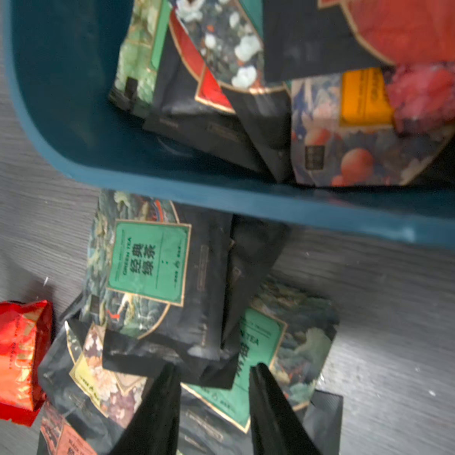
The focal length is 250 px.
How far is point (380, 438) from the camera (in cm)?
12.0
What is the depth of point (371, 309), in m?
0.12
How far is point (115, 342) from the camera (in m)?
0.13
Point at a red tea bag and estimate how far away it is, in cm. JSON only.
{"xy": [13, 326], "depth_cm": 17.5}
